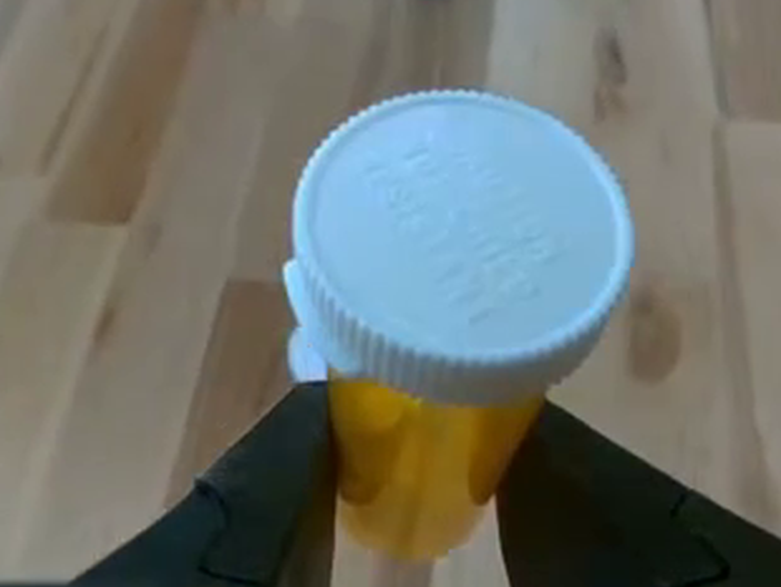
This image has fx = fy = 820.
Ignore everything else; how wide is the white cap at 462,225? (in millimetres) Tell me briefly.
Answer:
26 millimeters
